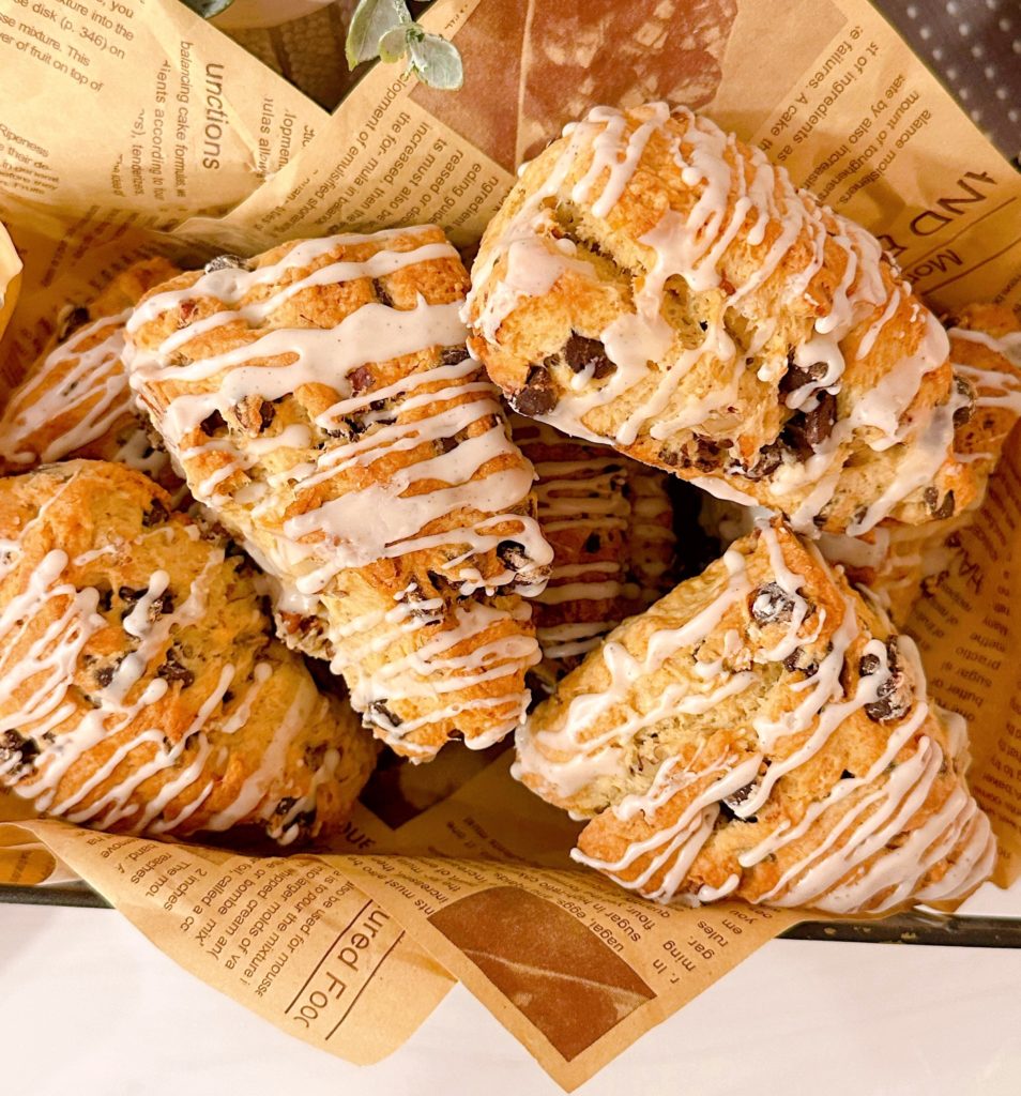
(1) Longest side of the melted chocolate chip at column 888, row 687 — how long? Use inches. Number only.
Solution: 0.6
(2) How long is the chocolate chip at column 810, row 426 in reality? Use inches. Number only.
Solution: 0.5
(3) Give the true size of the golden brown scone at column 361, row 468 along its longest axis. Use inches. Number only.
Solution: 4.0
